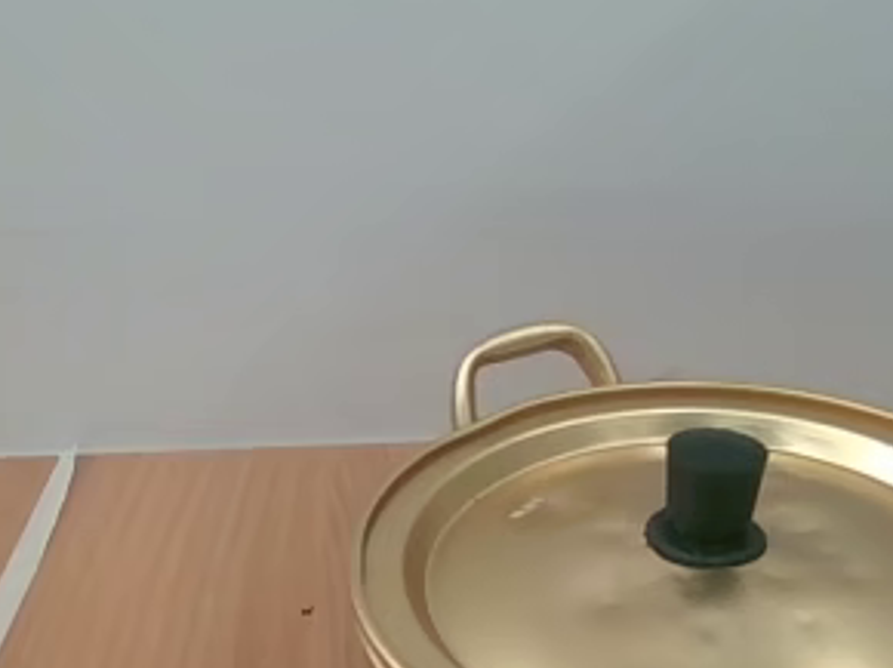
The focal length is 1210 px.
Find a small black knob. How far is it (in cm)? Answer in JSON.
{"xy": [709, 497], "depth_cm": 26.7}
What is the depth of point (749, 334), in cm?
47.4
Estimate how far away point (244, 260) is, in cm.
45.9
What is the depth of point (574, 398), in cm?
34.9
